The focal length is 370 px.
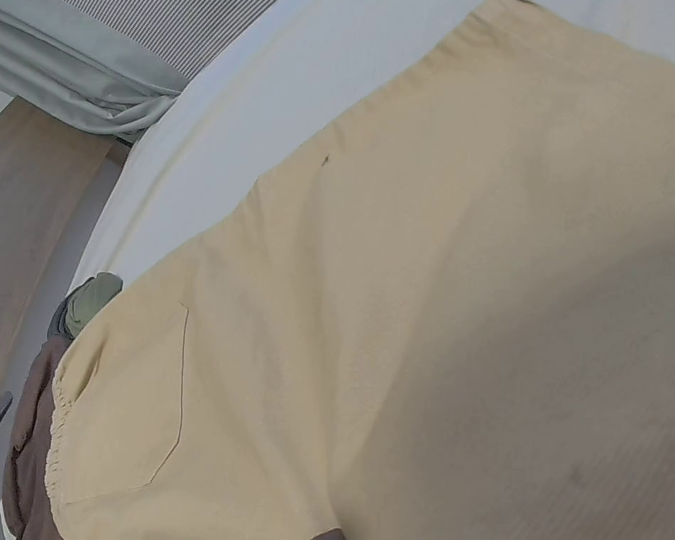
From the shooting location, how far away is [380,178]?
22.0cm

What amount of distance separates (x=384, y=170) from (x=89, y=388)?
33.6 centimetres

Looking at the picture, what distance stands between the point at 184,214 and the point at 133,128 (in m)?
0.987

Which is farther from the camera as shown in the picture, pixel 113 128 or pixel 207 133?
pixel 113 128

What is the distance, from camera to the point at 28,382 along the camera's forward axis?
44.3 centimetres

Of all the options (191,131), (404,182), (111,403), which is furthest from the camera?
(191,131)

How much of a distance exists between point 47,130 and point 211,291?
123.6 centimetres

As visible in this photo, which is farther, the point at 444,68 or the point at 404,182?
the point at 444,68

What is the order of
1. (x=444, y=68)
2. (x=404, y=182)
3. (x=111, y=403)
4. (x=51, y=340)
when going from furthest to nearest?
(x=51, y=340) > (x=111, y=403) > (x=444, y=68) > (x=404, y=182)

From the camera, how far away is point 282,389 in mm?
182

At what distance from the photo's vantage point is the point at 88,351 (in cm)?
33.3

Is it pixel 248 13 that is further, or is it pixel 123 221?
pixel 248 13

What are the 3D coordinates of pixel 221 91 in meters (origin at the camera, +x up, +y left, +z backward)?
(0.308, 0.196, -0.604)

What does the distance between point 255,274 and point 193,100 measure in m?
0.738

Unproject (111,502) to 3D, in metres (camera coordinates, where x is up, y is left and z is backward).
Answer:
(-0.163, 0.172, -0.212)

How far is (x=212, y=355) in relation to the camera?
22.9 cm

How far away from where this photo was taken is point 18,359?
73.2cm

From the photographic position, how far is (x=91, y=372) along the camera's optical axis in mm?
327

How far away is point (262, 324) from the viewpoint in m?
0.217

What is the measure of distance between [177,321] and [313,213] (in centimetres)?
13.9

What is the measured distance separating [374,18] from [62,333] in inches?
21.81

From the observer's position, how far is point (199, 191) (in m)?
0.385

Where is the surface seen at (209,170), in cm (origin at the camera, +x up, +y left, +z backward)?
(11.2, 14.0, -39.9)
